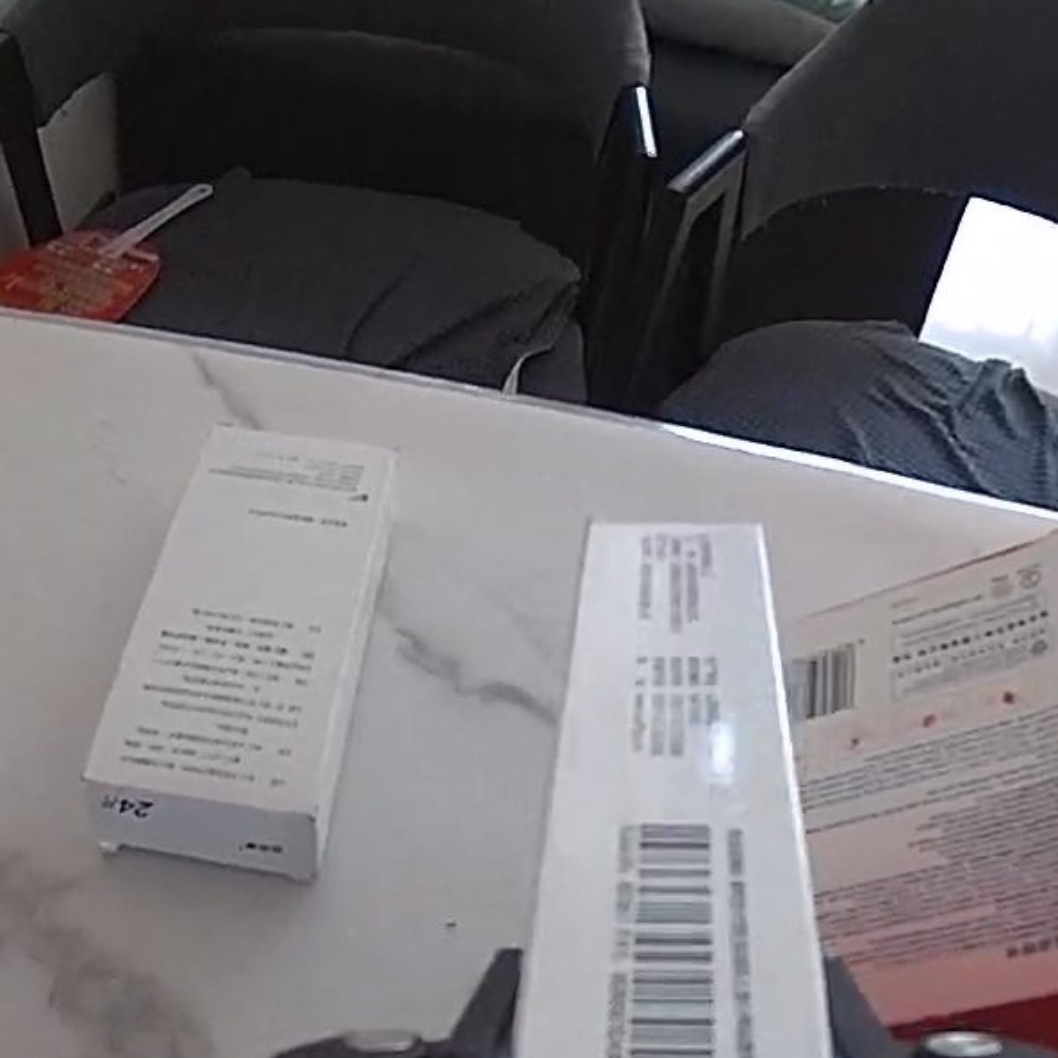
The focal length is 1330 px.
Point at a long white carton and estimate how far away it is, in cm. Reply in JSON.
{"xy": [668, 1017], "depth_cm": 11.8}
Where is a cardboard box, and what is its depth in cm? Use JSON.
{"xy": [976, 823], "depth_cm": 29.3}
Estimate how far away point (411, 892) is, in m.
0.34
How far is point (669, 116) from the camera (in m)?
1.07
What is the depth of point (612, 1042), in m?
0.12
